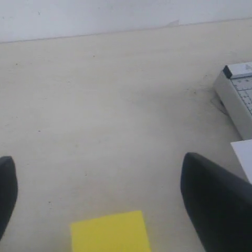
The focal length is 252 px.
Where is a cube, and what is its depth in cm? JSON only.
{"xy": [110, 234], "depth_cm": 20.4}
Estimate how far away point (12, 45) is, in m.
0.415
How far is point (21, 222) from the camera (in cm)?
26.4
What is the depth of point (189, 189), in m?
0.106
